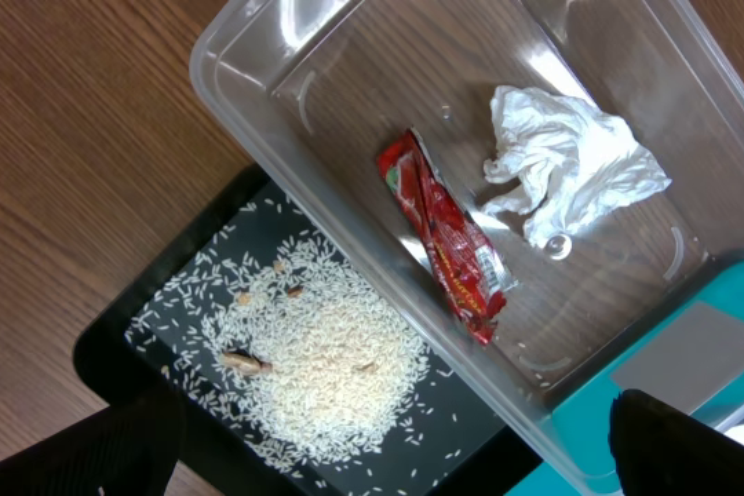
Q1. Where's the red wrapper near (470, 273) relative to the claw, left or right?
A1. right

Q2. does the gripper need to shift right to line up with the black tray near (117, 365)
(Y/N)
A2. N.

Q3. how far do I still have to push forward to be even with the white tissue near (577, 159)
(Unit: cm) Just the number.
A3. 17.3

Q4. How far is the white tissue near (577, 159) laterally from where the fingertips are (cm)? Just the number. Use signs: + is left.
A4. -9.8

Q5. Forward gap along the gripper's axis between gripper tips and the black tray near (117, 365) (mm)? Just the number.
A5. 160

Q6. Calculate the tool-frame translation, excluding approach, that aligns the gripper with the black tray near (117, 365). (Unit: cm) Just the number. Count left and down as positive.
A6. (18.9, 12.8)

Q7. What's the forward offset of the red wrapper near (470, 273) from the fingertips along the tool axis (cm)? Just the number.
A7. 18.3

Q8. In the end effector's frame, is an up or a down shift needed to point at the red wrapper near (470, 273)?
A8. down

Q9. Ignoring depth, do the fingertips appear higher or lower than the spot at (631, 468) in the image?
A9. Higher.

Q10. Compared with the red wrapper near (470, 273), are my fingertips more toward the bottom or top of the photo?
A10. Bottom.

